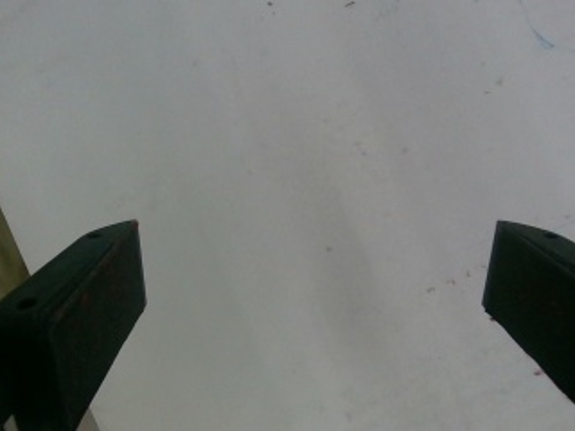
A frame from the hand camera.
Query: Checking: how far is the surface at (344, 176) from my camera right now?
[A] 20.7cm
[B] 10.3cm
Result: [A]
Query: how far away is the surface at (432, 33) from the camera in this shot
[A] 20.0cm
[B] 13.7cm
Result: [A]
Query: Quick check: how far is the surface at (344, 176) from the surface at (401, 200)?
[A] 4.7cm
[B] 3.2cm
Result: [B]
Query: How far is the surface at (318, 20) to the surface at (554, 76)?
[A] 12.1cm
[B] 37.0cm
[C] 25.5cm
[D] 17.6cm
Result: [A]
Query: Estimate, in the real 3D scene, the distance from the surface at (428, 153) to the surface at (290, 358).
[A] 7.7cm
[B] 22.8cm
[C] 13.2cm
[D] 39.2cm
Result: [C]
Query: Compute the depth of the surface at (290, 358) in camera coordinates.
[A] 11.0cm
[B] 21.5cm
[C] 42.2cm
[D] 5.6cm
Result: [B]
